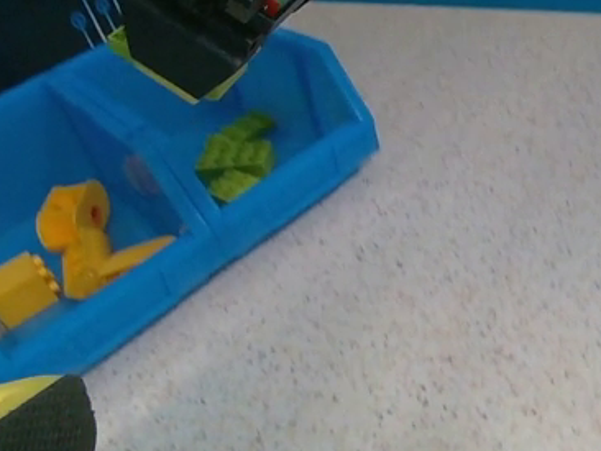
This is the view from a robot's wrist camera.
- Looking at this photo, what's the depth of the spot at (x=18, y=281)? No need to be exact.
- 20 inches
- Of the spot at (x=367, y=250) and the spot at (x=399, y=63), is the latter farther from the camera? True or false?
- True
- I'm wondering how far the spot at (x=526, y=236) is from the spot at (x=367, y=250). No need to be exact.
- 5 inches
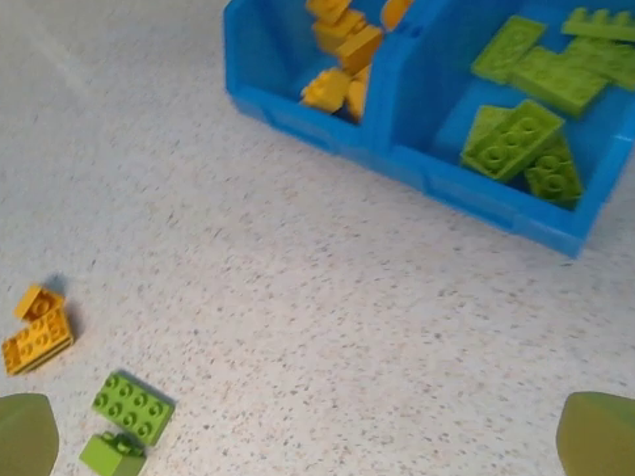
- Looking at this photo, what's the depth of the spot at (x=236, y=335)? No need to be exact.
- 16 inches
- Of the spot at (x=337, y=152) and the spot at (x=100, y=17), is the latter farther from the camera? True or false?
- True
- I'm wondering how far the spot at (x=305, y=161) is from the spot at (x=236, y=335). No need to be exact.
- 6 inches
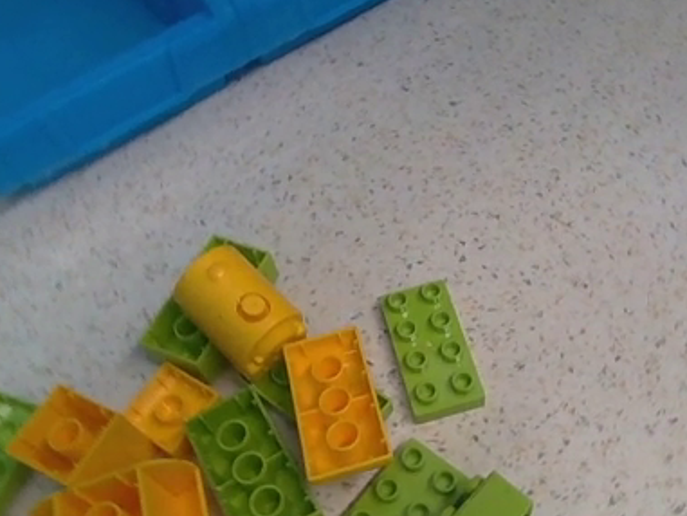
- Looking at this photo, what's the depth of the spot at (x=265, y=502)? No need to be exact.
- 11 inches
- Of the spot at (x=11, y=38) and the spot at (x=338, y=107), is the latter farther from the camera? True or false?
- False
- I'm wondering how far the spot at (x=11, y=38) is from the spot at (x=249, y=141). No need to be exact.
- 8 inches
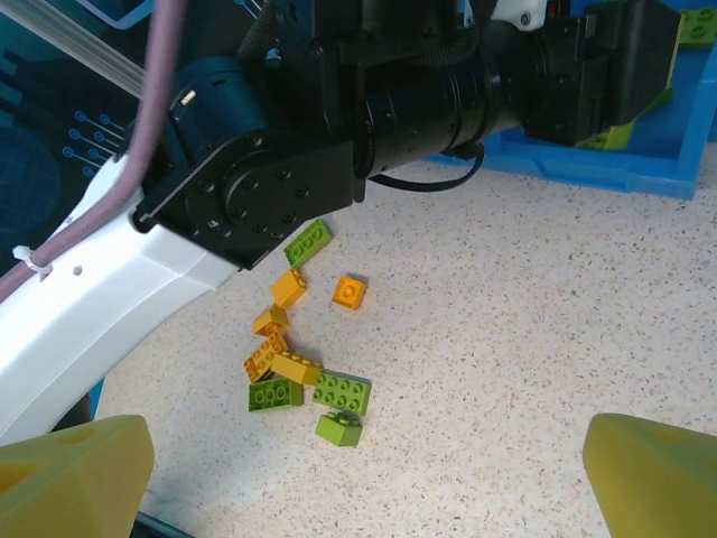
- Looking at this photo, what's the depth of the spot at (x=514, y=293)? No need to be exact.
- 15 inches
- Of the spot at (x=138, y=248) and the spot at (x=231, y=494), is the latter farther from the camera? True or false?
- True
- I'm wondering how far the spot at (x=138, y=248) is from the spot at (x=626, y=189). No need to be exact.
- 13 inches
